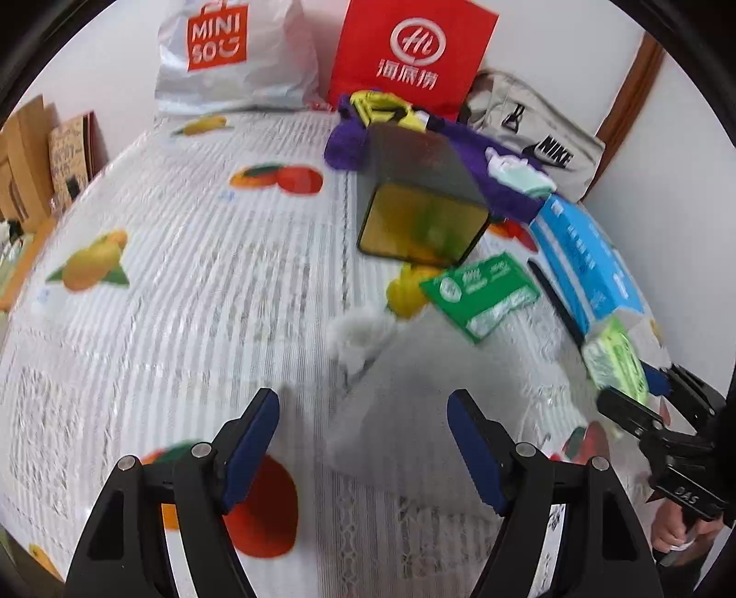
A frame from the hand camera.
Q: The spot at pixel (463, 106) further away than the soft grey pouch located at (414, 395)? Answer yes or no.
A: yes
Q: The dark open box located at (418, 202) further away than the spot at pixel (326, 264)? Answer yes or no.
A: no
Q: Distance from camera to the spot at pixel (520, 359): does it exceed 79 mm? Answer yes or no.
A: yes
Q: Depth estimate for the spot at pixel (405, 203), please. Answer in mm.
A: 155 mm
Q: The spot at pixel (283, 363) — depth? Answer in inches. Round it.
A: 5 in
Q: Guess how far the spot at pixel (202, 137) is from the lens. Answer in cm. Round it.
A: 24 cm
